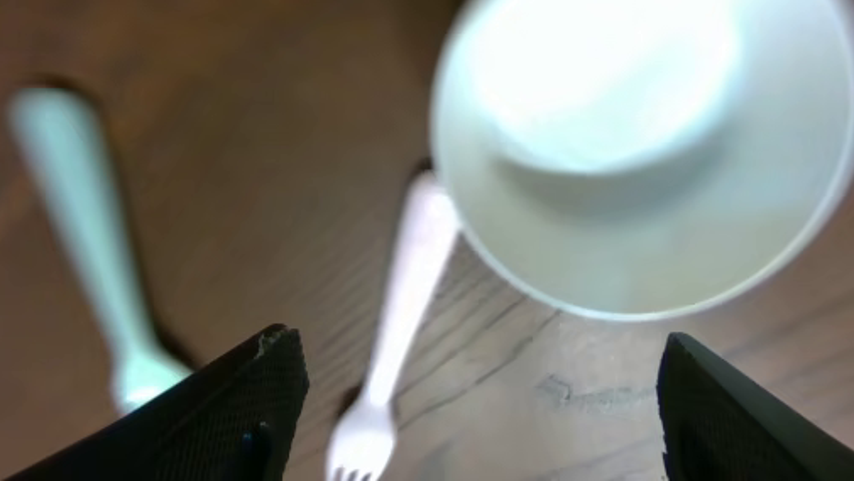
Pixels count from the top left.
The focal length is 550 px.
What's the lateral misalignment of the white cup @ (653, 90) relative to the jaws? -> 63 millimeters right, approximately.
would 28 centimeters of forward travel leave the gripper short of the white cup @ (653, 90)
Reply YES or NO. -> NO.
